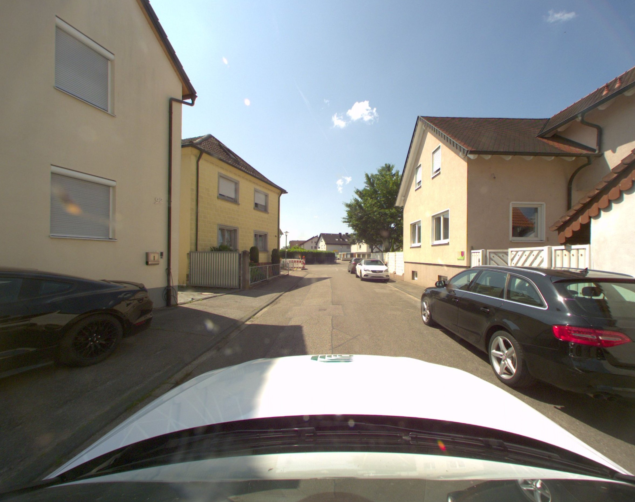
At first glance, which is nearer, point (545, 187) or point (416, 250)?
point (545, 187)

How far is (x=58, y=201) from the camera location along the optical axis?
219 inches

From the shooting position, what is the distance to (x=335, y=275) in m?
20.2

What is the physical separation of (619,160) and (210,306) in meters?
9.11

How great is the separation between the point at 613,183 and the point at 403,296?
706 cm

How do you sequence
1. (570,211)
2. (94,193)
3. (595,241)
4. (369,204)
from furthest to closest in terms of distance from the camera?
(369,204) > (94,193) > (570,211) > (595,241)

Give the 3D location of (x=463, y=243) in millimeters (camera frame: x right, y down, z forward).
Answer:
(5412, -264, 9463)

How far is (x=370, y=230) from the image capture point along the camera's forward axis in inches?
1048

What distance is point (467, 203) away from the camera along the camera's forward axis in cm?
925

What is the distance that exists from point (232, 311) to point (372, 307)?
3.99m

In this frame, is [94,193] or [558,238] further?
[94,193]

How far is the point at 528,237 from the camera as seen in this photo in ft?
30.2

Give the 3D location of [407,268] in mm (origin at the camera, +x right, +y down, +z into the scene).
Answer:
(5615, 1075, 15897)

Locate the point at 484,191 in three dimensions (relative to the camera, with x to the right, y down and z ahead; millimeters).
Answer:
(6035, -2120, 9195)

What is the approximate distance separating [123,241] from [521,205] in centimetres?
1253

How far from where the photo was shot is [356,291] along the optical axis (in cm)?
1136

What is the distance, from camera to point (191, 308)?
7.37m

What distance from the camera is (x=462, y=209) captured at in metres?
9.50

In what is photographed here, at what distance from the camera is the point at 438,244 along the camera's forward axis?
11.6 m

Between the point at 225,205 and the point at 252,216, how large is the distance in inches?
102

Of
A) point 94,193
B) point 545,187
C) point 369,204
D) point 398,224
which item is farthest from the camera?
point 398,224

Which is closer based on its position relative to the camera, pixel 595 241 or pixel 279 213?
pixel 595 241

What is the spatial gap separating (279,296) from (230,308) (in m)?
3.22
